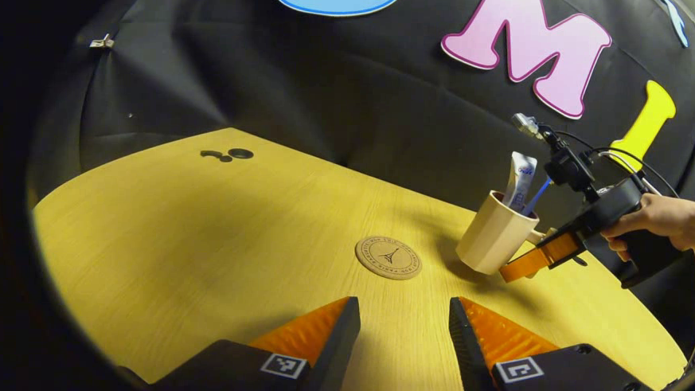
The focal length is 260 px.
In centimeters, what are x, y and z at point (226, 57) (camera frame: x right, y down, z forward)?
(-30.4, -34.3, 45.9)

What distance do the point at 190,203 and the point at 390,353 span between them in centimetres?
30.1

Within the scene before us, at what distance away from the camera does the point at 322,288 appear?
0.796 feet

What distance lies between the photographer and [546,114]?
1.228 ft

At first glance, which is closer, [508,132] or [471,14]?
[471,14]

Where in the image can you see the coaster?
(389, 259)

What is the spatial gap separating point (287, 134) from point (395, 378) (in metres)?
0.550

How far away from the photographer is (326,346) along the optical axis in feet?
0.317

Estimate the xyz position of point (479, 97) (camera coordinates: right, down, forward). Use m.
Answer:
(0.241, -0.214, 0.401)

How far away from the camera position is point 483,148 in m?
0.461

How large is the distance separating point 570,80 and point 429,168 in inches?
15.41

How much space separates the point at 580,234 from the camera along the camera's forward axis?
180 millimetres

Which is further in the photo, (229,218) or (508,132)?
(508,132)

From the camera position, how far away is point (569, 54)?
0.939 ft

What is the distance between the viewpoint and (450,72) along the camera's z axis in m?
0.390

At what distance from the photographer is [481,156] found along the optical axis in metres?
0.474

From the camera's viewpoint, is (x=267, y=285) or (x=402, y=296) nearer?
(x=267, y=285)

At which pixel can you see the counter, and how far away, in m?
(220, 230), 0.274 m

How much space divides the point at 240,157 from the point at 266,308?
348mm
